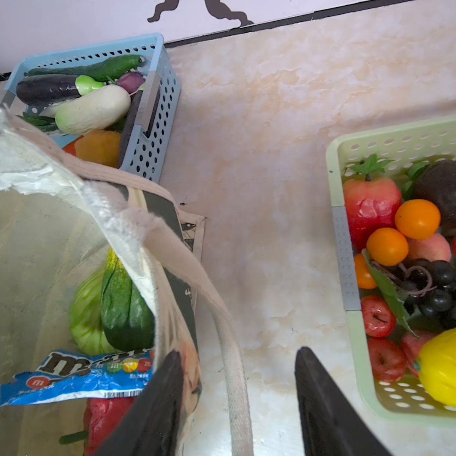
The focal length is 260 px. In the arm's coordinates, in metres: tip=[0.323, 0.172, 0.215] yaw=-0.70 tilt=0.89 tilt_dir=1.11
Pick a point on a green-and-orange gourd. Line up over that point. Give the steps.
Green-and-orange gourd: at (124, 308)
Going straight down, the gripper lands at: (289, 341)
Error right in the image ≈ -0.141 m
Error up in the image ≈ 0.029 m
Image right, in the arm's axes = (cos(yaw), sin(yaw)) = (cos(-0.70), sin(-0.70)) = (0.765, -0.644)
Image up, in the arm's axes = (-sin(yaw), cos(yaw)) = (0.644, 0.765)
Move = error right · image right + error up · image up = -0.141 · (0.765, -0.644) + 0.029 · (0.644, 0.765) = (-0.089, 0.113) m
New position = tip + move = (0.323, 0.172) + (-0.089, 0.113) = (0.234, 0.285) m
Length of the move = √((-0.089)² + 0.113²) = 0.144 m
Lined up already (within 0.02 m)? 0.144 ≥ 0.02, so no
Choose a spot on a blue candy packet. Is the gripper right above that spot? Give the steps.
Blue candy packet: at (73, 379)
Going straight down, the gripper lands at: (289, 341)
Error right in the image ≈ -0.156 m
Error up in the image ≈ -0.021 m
Image right, in the arm's axes = (cos(yaw), sin(yaw)) = (cos(-0.70), sin(-0.70)) = (0.765, -0.644)
Image up, in the arm's axes = (-sin(yaw), cos(yaw)) = (0.644, 0.765)
Move = error right · image right + error up · image up = -0.156 · (0.765, -0.644) + (-0.021) · (0.644, 0.765) = (-0.133, 0.084) m
New position = tip + move = (0.323, 0.172) + (-0.133, 0.084) = (0.190, 0.256) m
Length of the move = √((-0.133)² + 0.084²) = 0.157 m
Lined up (within 0.02 m)? 0.157 ≥ 0.02, so no
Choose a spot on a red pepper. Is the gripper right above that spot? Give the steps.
Red pepper: at (104, 414)
Going straight down, the gripper lands at: (289, 341)
Error right in the image ≈ -0.142 m
Error up in the image ≈ -0.047 m
Image right, in the arm's axes = (cos(yaw), sin(yaw)) = (cos(-0.70), sin(-0.70)) = (0.765, -0.644)
Image up, in the arm's axes = (-sin(yaw), cos(yaw)) = (0.644, 0.765)
Move = error right · image right + error up · image up = -0.142 · (0.765, -0.644) + (-0.047) · (0.644, 0.765) = (-0.139, 0.055) m
New position = tip + move = (0.323, 0.172) + (-0.139, 0.055) = (0.184, 0.227) m
Length of the move = √((-0.139)² + 0.055²) = 0.149 m
Lined up (within 0.02 m)? 0.149 ≥ 0.02, so no
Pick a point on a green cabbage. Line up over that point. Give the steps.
Green cabbage: at (85, 315)
Going straight down, the gripper lands at: (289, 341)
Error right in the image ≈ -0.186 m
Error up in the image ≈ 0.024 m
Image right, in the arm's axes = (cos(yaw), sin(yaw)) = (cos(-0.70), sin(-0.70)) = (0.765, -0.644)
Image up, in the arm's axes = (-sin(yaw), cos(yaw)) = (0.644, 0.765)
Move = error right · image right + error up · image up = -0.186 · (0.765, -0.644) + 0.024 · (0.644, 0.765) = (-0.127, 0.138) m
New position = tip + move = (0.323, 0.172) + (-0.127, 0.138) = (0.196, 0.310) m
Length of the move = √((-0.127)² + 0.138²) = 0.188 m
Lined up already (within 0.02 m)? 0.188 ≥ 0.02, so no
